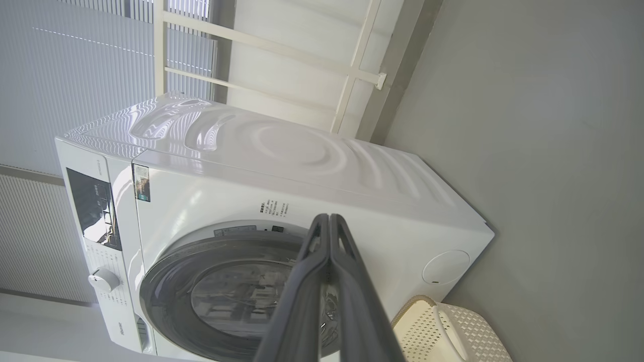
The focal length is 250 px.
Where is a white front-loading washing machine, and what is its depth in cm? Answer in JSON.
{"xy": [204, 180], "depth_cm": 36.0}
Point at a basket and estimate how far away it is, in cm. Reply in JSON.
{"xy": [425, 332], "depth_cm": 54.6}
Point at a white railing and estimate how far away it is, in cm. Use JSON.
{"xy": [171, 18], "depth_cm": 73.3}
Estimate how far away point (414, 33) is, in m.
0.821
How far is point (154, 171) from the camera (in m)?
0.344
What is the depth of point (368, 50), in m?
0.955
